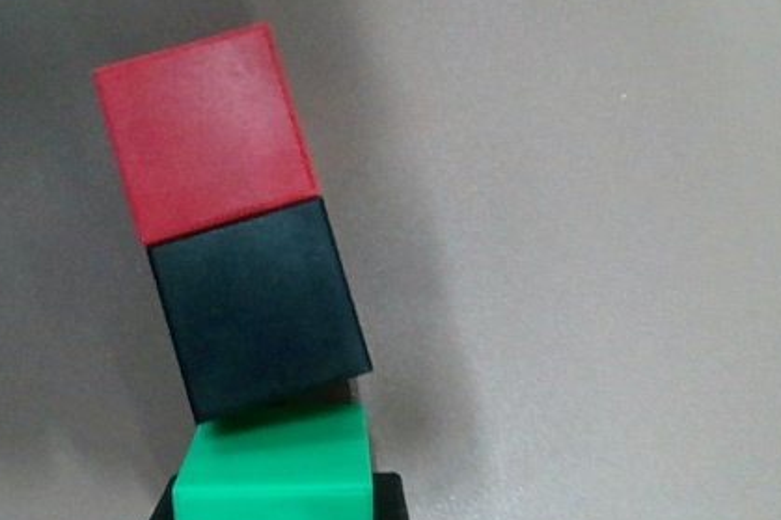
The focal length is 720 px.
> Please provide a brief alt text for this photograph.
Red, black and green blocks on a grey surface
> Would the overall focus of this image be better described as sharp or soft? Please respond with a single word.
Soft
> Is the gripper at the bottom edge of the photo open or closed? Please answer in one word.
Open
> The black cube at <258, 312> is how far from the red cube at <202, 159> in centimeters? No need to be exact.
About 3 cm.
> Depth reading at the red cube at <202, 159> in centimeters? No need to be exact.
About 13 cm.
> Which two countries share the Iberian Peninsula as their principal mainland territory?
Spain and Portugal share the Iberian Peninsula as their principal mainland territory.
